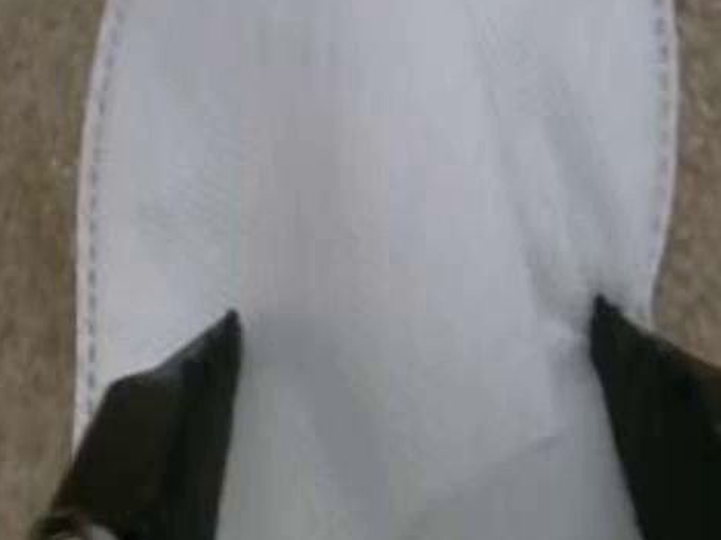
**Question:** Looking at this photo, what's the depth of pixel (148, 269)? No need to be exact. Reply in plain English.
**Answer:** Looks like 0.15 meters.

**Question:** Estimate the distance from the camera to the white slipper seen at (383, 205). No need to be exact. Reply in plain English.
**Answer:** It's about 0.14 meters away.

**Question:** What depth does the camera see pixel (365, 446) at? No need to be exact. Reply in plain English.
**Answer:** It's 0.13 meters away.

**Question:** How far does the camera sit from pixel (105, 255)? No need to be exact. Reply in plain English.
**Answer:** I'd estimate 0.15 meters.

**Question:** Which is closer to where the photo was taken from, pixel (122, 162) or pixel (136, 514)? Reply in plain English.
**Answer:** I'd say pixel (136, 514).

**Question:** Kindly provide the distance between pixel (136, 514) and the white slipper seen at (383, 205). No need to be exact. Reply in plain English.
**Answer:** Close to 0.07 meters.

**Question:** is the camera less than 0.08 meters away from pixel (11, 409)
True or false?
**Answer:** false

